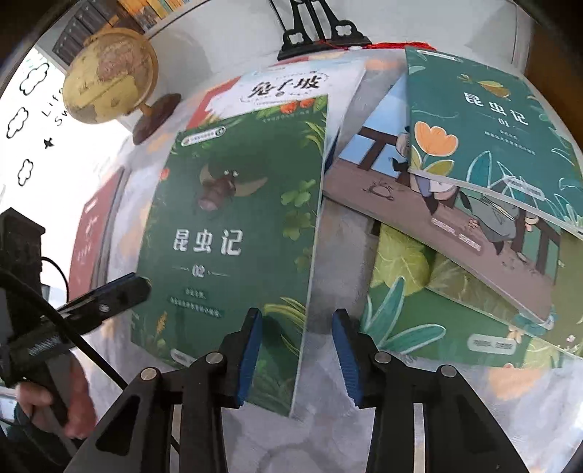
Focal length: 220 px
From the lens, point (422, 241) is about 4.1 inches away.
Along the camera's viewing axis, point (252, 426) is 4.5 inches out.
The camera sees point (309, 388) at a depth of 4.5 inches.
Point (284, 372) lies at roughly 4.6 inches from the camera.
